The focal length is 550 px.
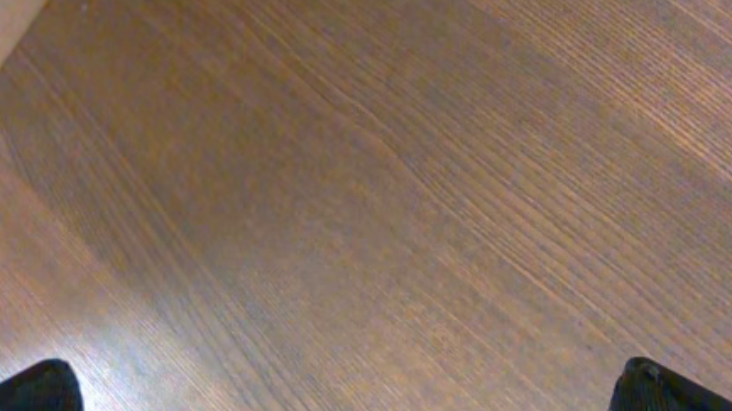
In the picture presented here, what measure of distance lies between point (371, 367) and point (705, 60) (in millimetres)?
254

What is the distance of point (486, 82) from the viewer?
1.056 ft

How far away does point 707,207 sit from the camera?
294mm

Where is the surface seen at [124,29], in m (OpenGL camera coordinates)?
(-0.169, 0.123, -0.376)

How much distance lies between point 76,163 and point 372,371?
9.75 inches

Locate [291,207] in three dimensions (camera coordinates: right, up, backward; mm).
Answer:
(-46, -1, -342)

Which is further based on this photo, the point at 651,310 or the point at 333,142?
the point at 333,142

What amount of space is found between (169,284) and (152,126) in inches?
4.22

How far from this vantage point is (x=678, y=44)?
0.30m

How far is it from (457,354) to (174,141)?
22.5cm

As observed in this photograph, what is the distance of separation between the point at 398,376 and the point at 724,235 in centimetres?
19.2

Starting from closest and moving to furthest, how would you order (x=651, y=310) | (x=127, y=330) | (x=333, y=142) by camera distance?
1. (x=651, y=310)
2. (x=333, y=142)
3. (x=127, y=330)

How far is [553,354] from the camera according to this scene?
0.31 metres

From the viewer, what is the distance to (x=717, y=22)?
0.30 m

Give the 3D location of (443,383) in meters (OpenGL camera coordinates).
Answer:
(0.044, -0.101, -0.317)

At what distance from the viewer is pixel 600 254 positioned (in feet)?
1.00

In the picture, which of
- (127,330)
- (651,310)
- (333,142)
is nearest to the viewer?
(651,310)

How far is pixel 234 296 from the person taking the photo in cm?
34.7

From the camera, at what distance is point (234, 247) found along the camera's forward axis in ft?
1.14

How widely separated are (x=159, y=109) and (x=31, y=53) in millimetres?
119

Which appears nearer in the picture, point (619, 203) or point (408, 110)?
point (619, 203)

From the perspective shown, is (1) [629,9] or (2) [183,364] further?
(2) [183,364]

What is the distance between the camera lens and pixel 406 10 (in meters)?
0.33
